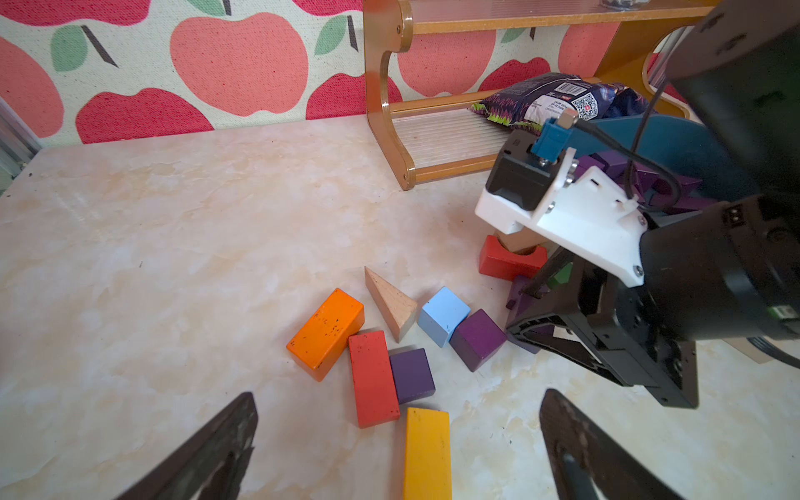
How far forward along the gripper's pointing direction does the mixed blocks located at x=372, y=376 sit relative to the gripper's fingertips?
Roughly 8.2 centimeters
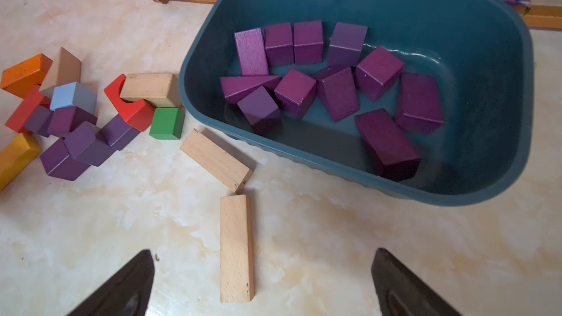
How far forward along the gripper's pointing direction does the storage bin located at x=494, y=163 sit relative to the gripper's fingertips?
Roughly 5.5 centimeters
